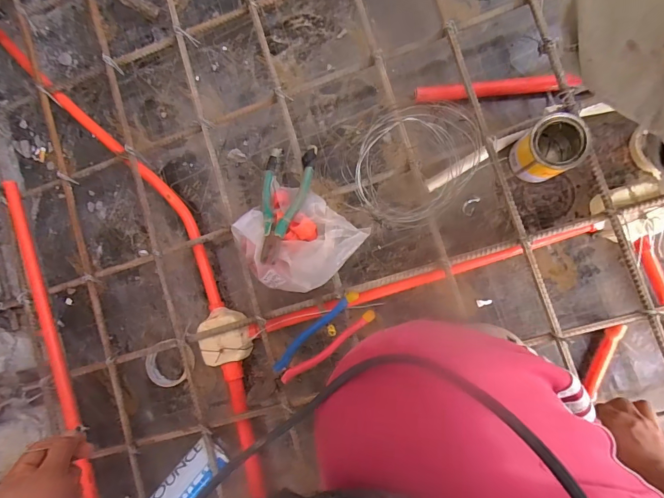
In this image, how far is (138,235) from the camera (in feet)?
2.53

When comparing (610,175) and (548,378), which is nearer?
(548,378)

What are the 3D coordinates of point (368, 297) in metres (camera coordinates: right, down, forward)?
(0.060, 0.080, 0.632)

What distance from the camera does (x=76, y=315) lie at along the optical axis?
804mm

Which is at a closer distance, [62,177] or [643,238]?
[643,238]

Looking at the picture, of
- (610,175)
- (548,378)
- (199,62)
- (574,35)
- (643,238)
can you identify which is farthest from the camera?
(199,62)

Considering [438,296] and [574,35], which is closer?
[574,35]

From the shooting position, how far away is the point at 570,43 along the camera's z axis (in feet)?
1.28

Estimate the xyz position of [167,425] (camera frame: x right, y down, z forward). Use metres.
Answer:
(-0.321, 0.345, 0.740)

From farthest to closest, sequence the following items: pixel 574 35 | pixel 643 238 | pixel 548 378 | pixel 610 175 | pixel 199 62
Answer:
pixel 199 62 → pixel 610 175 → pixel 643 238 → pixel 574 35 → pixel 548 378

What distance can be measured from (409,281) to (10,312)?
76.8 centimetres

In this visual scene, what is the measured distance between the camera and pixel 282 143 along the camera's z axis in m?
0.73

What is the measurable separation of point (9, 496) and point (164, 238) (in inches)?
17.68

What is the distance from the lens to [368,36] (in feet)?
2.18

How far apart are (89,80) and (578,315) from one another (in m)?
1.05

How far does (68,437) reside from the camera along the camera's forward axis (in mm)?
461

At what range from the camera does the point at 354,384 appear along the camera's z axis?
239 millimetres

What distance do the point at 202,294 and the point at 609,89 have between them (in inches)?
27.26

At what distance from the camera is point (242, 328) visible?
2.249 ft

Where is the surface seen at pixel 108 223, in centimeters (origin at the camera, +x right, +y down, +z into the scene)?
(-45.9, -5.3, 78.0)

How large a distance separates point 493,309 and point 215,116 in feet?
2.08

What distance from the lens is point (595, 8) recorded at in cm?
35.2

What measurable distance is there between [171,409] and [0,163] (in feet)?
2.06
